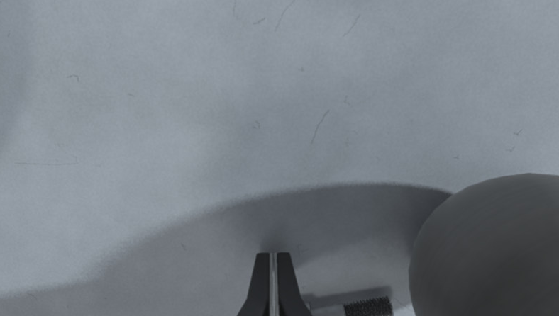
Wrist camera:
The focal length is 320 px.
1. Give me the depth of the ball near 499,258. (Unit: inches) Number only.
2.9
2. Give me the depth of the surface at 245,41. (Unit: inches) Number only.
4.1
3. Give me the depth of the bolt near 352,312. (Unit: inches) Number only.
4.9
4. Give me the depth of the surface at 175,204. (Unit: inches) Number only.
4.7
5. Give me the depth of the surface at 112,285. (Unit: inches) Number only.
5.2
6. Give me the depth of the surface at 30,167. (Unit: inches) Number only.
4.6
